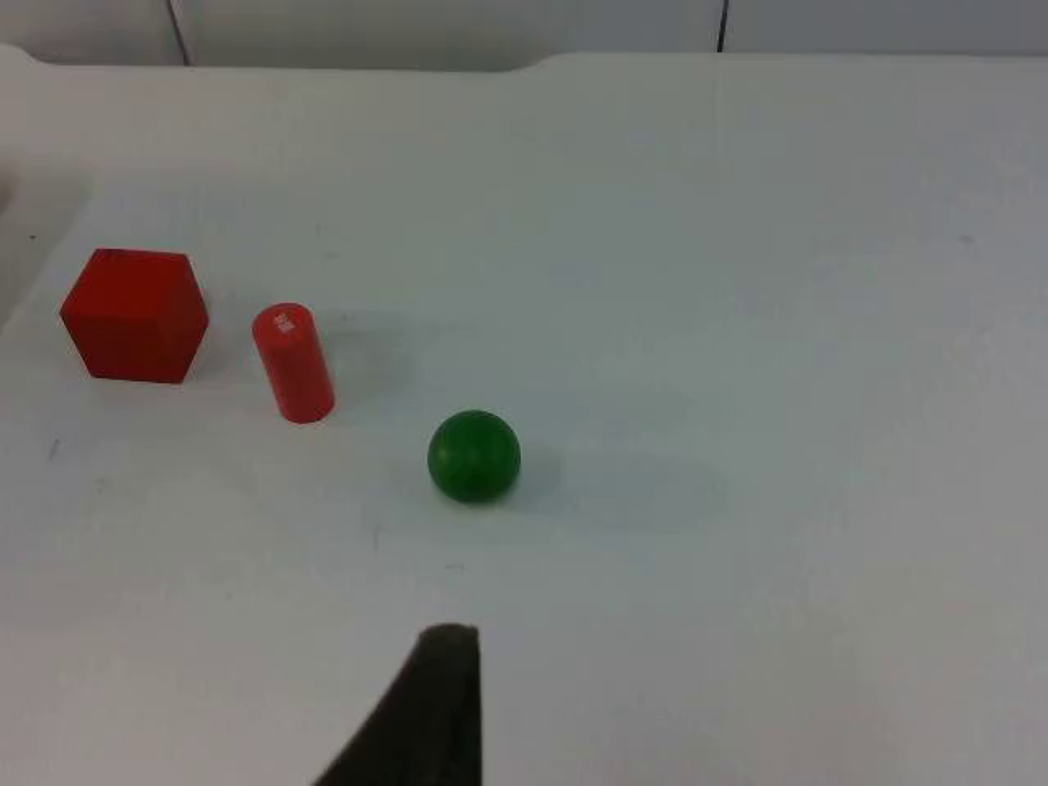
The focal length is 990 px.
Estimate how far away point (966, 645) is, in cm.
42.0
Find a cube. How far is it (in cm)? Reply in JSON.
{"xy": [135, 315], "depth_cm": 49.3}
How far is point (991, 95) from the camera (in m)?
0.686
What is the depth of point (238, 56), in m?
0.759
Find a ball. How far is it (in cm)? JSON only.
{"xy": [472, 456], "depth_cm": 44.9}
